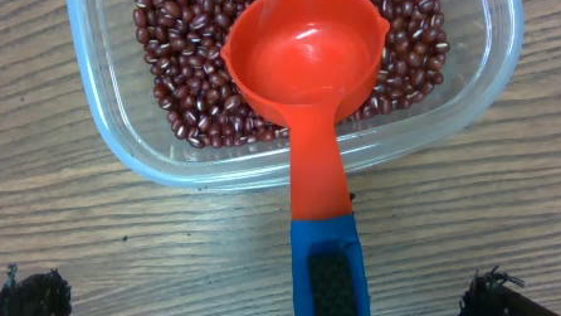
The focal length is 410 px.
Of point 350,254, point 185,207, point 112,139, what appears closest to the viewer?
point 350,254

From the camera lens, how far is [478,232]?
217mm

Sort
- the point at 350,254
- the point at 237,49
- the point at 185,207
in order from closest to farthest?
the point at 350,254 → the point at 237,49 → the point at 185,207

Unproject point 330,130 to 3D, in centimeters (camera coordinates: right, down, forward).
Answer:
(1.8, -1.0, 14.6)

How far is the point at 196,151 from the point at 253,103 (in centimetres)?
4.3

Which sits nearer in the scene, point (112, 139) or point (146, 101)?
point (112, 139)

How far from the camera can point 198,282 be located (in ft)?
0.76

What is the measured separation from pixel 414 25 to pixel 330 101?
2.39 inches

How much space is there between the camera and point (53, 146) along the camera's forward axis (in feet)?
0.77

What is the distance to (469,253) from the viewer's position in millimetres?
218

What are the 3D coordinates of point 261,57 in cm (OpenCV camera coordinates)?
(-0.9, -4.4, 17.9)

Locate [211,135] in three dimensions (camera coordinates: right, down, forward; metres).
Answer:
(-0.032, -0.011, 0.192)

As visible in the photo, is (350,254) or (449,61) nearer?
(350,254)

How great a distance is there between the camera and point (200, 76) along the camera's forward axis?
191mm

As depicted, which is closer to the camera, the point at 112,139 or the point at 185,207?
the point at 112,139

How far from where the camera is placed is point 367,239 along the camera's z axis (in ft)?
0.73

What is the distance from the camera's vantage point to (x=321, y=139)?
5.70 inches

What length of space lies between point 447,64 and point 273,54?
7.5 cm

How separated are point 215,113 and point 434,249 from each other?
13.4 centimetres

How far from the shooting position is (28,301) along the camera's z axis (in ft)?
0.26

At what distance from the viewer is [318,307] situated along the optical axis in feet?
0.41

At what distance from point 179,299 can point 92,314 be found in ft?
0.18

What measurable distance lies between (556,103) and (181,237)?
0.21 metres
